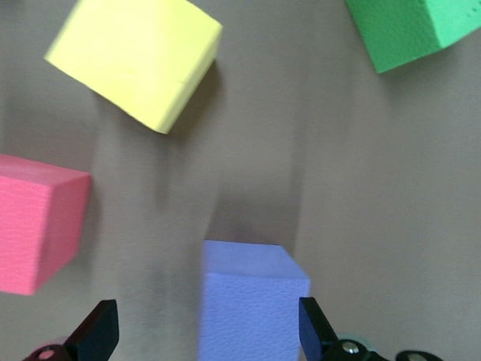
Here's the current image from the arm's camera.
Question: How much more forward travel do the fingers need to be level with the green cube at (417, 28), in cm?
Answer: 2.2 centimeters

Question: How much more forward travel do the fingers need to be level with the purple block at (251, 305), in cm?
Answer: 0.8 centimeters

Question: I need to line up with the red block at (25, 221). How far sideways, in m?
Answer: 0.092 meters left

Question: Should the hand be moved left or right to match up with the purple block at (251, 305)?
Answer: Right

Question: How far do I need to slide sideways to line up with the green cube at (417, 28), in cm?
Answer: 11.7 centimeters right

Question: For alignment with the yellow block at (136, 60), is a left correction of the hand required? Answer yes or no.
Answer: Yes

